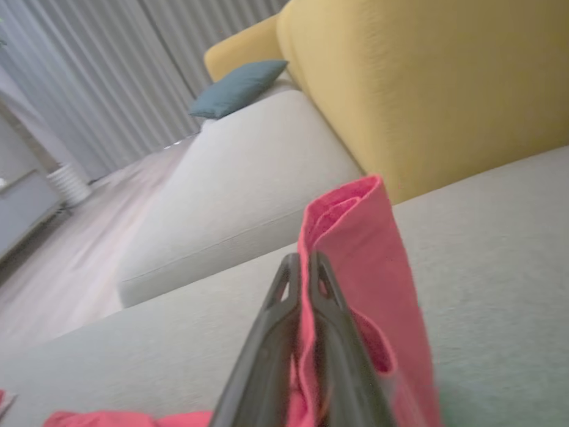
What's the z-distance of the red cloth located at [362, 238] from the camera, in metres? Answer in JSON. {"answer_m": 0.11}
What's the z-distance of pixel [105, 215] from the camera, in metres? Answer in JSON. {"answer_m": 2.38}
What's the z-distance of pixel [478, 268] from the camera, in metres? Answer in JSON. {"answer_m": 0.24}
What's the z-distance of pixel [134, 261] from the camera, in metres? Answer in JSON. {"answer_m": 0.62}
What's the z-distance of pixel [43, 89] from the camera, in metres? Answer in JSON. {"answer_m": 3.32}
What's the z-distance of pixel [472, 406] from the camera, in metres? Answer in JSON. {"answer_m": 0.16}
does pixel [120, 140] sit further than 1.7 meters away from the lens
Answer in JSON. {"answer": true}
